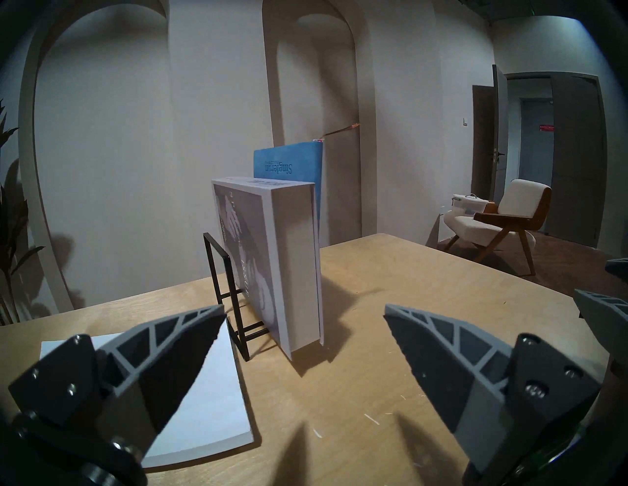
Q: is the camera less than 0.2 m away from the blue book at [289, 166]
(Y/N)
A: N
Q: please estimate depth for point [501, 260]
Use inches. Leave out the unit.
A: 83.3
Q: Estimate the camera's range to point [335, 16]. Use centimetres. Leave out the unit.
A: 148.0
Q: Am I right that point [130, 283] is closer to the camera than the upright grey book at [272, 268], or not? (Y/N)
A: N
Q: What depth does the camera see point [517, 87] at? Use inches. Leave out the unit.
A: 140.9
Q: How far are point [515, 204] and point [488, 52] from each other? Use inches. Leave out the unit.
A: 99.9
